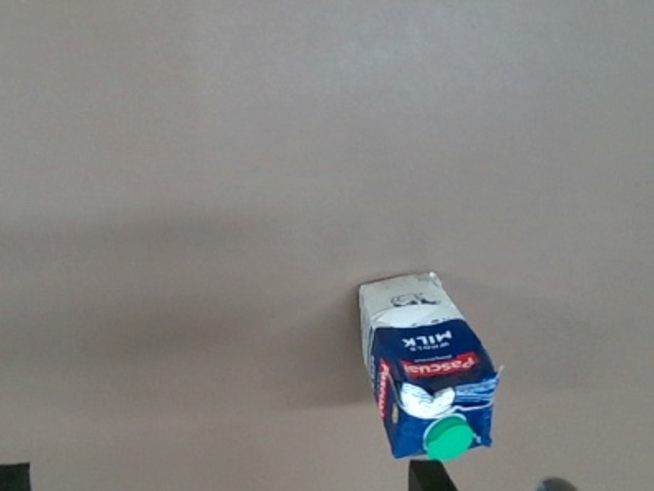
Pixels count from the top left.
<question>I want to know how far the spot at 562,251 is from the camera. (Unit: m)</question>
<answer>I'd say 0.616 m.</answer>
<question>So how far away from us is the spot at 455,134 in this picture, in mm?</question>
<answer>589 mm.</answer>
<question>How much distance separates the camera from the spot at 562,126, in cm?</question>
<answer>Close to 59.5 cm.</answer>
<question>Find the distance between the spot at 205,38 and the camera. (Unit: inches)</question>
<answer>Depth: 22.0 in.</answer>
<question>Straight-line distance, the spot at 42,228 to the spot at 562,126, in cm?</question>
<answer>approx 48.9 cm</answer>
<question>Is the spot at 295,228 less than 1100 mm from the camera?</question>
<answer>Yes.</answer>
